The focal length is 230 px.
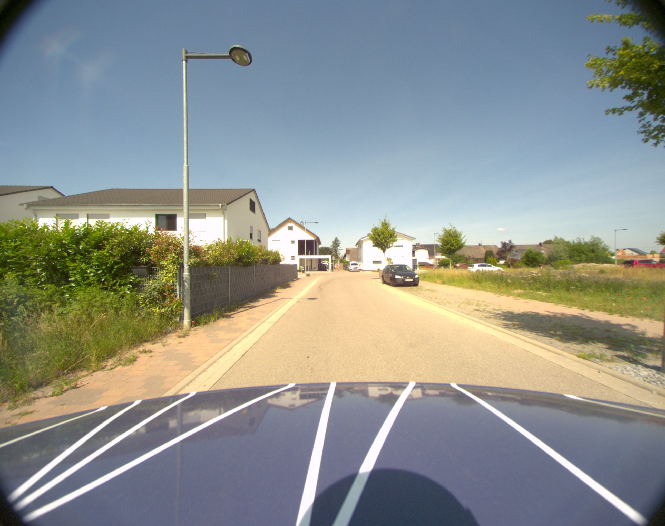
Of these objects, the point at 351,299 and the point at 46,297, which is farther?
the point at 351,299

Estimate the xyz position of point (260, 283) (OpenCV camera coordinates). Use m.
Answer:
(-3.60, 0.88, 11.41)

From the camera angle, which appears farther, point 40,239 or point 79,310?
point 40,239

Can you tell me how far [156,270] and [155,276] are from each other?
18.9 inches

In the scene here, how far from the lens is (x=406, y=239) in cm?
4195

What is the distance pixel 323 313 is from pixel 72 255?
6.28 m

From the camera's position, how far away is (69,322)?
165 inches

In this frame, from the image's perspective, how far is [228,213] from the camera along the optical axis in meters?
18.0

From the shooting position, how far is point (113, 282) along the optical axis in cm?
524

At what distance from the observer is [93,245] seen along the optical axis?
5165 mm

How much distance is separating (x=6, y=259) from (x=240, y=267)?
522 cm

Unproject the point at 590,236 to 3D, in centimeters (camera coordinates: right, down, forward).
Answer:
(7659, -869, 6954)

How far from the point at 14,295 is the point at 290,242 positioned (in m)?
38.5

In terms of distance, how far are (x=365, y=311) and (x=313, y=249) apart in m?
39.2

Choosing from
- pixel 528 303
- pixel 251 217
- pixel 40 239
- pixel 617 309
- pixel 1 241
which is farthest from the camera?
pixel 251 217

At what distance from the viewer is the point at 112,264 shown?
519 cm

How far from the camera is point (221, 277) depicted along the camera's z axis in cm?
760

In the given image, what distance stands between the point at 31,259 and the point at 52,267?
1.58 ft

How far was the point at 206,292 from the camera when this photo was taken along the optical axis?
6691 mm

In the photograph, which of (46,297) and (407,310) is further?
(407,310)

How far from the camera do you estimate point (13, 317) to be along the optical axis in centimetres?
417

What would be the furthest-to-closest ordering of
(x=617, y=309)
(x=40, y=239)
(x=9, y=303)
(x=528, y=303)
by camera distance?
1. (x=528, y=303)
2. (x=617, y=309)
3. (x=40, y=239)
4. (x=9, y=303)

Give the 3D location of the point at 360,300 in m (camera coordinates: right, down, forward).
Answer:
(1.21, 1.58, 10.60)
